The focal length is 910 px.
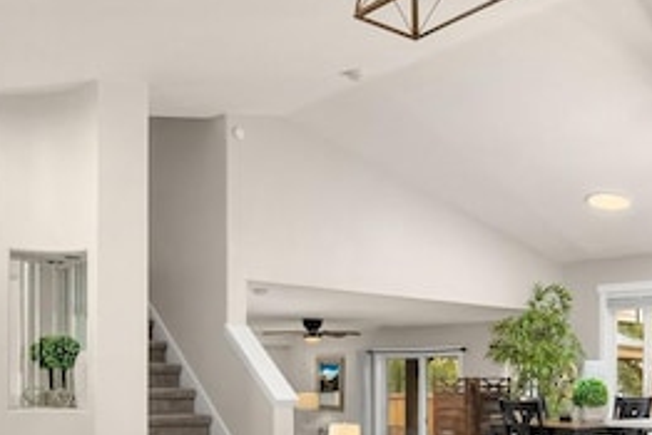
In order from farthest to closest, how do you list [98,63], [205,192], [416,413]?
1. [416,413]
2. [205,192]
3. [98,63]

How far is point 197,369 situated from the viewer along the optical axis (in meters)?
6.62

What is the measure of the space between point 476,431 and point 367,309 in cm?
197

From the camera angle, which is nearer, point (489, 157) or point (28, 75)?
point (28, 75)

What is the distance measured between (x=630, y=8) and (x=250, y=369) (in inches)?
128

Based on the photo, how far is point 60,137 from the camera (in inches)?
215

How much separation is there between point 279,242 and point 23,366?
76.3 inches

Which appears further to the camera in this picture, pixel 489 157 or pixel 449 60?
pixel 489 157

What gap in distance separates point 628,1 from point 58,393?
3812mm

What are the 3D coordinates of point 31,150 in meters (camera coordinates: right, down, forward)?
(-1.65, -0.36, 5.51)

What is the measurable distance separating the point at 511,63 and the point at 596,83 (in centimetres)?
53

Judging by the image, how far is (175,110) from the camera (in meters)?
6.26

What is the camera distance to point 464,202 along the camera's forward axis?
762cm

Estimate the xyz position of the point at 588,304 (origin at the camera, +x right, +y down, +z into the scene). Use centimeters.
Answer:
(251, 83, 842)

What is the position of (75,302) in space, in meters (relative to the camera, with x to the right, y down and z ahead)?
(-1.43, 0.51, 5.47)

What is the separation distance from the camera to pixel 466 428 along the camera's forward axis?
30.7ft

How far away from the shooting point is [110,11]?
4294 millimetres

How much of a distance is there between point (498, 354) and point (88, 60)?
4702mm

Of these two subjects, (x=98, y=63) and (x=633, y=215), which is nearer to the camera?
(x=98, y=63)

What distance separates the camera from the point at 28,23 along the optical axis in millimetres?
4365

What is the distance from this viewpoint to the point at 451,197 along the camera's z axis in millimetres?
7572

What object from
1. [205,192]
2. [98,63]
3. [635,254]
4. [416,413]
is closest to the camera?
[98,63]

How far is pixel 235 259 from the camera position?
637 centimetres
